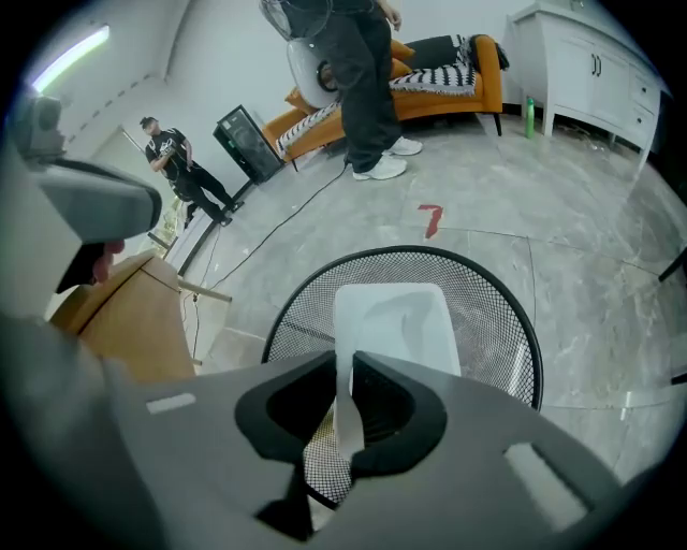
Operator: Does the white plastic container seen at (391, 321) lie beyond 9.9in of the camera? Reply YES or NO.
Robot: NO.
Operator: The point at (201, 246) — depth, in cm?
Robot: Looks like 210.5cm.
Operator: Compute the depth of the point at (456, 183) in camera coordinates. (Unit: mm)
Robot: I'd estimate 492mm.
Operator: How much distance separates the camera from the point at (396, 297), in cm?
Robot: Approximately 12.1cm.
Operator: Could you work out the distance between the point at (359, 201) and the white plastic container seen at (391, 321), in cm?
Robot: My estimate is 66.1cm.
